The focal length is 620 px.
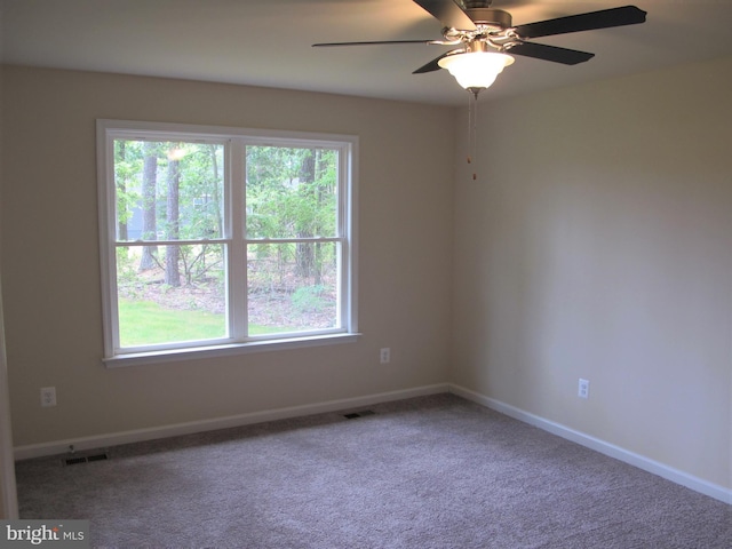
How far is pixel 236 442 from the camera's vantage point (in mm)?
3967

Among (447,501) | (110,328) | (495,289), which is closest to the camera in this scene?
(447,501)

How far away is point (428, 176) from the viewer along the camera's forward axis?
191 inches

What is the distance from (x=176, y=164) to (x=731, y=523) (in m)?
3.68

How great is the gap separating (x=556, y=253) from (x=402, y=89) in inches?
58.6

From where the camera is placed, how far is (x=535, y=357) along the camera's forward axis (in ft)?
14.2

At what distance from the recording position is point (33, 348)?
3658 millimetres

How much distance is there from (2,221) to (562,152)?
3402mm

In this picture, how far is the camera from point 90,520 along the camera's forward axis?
296 cm

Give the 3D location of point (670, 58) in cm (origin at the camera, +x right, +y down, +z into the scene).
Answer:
(156, -110, 317)

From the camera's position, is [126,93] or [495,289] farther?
[495,289]

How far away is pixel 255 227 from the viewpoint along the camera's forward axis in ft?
14.1

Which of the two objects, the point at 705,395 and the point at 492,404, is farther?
the point at 492,404

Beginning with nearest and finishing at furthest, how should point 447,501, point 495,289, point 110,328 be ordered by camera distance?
1. point 447,501
2. point 110,328
3. point 495,289

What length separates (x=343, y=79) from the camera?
3811 mm

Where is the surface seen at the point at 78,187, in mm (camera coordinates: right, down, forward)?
(-1703, -518, 3682)

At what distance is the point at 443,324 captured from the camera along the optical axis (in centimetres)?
505

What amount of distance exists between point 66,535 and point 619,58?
3.44 m

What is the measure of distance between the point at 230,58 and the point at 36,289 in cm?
176

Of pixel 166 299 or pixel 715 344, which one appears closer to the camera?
pixel 715 344

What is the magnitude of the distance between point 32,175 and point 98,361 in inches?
45.9

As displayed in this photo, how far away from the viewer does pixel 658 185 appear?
11.4ft

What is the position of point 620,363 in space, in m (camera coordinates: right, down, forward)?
(1.53, 0.53, 3.73)
